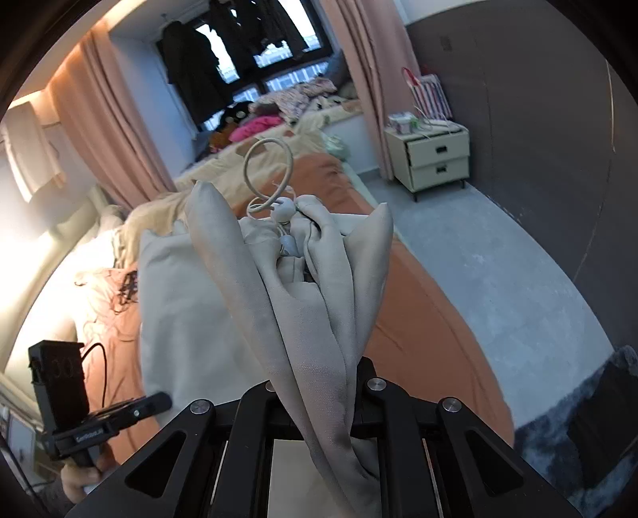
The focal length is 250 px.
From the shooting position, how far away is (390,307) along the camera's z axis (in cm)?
45.6

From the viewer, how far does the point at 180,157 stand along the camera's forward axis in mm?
1699

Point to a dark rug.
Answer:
(578, 430)

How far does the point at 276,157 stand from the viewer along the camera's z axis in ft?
3.404

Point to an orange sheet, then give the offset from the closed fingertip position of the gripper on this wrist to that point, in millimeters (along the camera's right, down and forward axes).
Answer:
[431,343], offset (184, 80, 246)

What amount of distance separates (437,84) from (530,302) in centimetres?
128.9

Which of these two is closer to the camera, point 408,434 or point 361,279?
point 408,434

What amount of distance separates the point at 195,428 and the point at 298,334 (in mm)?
48

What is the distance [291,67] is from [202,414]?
266.1cm

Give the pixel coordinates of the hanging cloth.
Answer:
(188,311)

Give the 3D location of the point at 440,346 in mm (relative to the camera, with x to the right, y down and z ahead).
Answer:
(198, 119, 365)

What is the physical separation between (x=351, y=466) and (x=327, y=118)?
5.737ft

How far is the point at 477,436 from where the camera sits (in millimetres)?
53

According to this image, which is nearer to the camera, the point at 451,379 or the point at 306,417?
the point at 306,417

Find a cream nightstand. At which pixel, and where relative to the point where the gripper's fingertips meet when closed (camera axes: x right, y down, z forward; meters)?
(431, 159), offset (0.601, -0.664, 1.022)

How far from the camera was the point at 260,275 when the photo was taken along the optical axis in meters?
0.089

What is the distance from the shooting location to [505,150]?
2.831 feet

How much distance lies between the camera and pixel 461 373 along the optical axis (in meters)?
0.317

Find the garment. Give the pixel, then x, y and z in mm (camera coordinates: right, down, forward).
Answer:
(311, 303), at (-3, 10, 83)

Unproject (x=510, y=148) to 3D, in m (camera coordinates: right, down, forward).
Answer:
(0.924, -0.619, 0.819)

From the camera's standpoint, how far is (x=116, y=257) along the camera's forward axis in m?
1.154

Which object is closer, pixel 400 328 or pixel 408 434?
pixel 408 434
